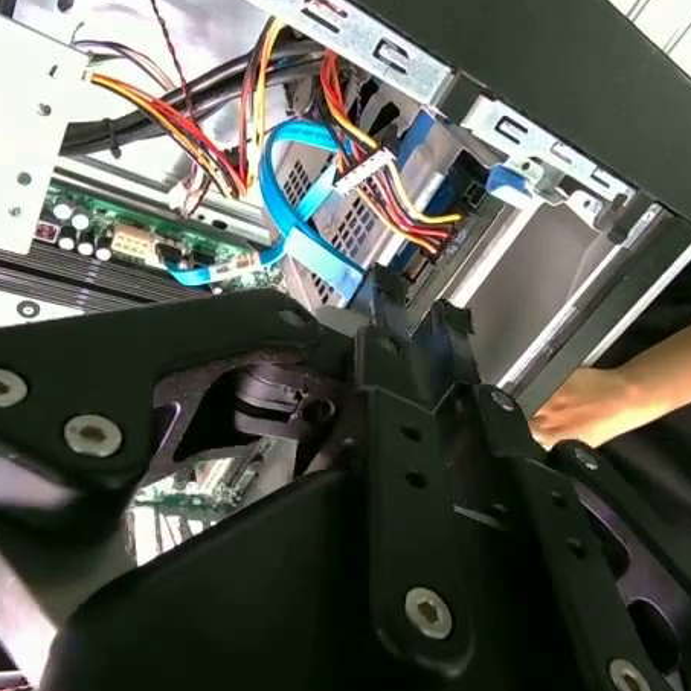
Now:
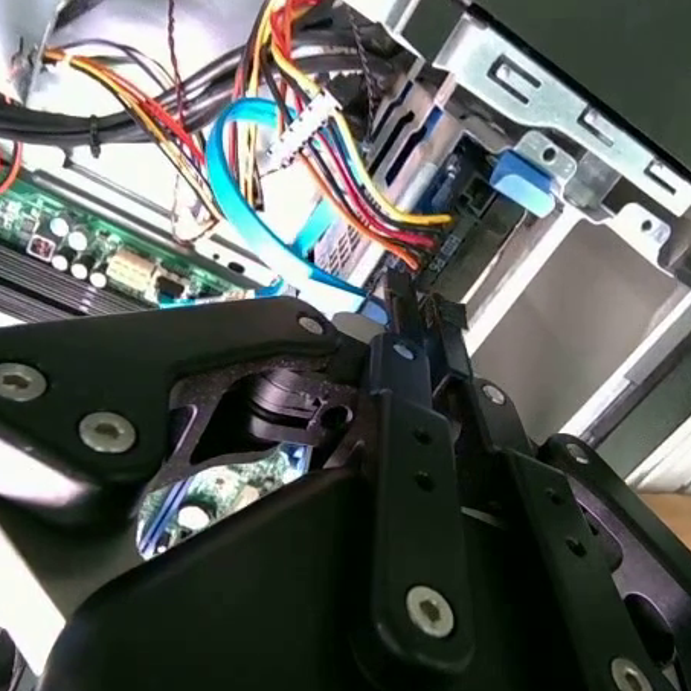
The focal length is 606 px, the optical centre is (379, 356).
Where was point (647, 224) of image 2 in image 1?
[587, 202]
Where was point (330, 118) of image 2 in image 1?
[385, 165]
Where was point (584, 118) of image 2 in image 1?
[554, 148]
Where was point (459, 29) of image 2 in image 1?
[478, 102]
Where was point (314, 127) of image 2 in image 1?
[373, 170]
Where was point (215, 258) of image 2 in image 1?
[201, 219]
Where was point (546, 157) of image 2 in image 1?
[524, 168]
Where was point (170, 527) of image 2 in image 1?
hidden
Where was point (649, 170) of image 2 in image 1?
[593, 174]
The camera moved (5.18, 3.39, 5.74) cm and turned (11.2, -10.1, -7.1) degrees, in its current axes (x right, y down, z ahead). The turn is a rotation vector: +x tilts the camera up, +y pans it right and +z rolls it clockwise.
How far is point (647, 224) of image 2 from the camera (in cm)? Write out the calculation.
In image 1: (587, 202)
Lens distortion: small
With the camera's turn undone = (587, 202) rotated by (-11.2, 10.1, 7.1) degrees = (719, 351)
Disparity in y = 351 - 224 = 127 px
Pixels from centre = 351 - 356 = -5 px
Depth = (focal length * move down - pixels from centre * move ahead) / disparity = (606 * 3.39 - (-5) * 5.74) / 127 = (2054.34 - (-28.7)) / 127 = 2083.04 / 127 = 16.4 cm
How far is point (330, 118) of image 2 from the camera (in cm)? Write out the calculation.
In image 1: (385, 165)
Lens distortion: small
With the camera's turn undone = (385, 165) rotated by (-11.2, 10.1, 7.1) degrees = (507, 295)
Disparity in x = 507 - 330 = 177 px
Pixels from centre = 507 - 379 = 128 px
Depth = (focal length * move right - pixels from centre * move ahead) / disparity = (606 * 5.18 - 128 * 5.74) / 177 = (3139.08 - 734.72) / 177 = 2404.36 / 177 = 13.6 cm
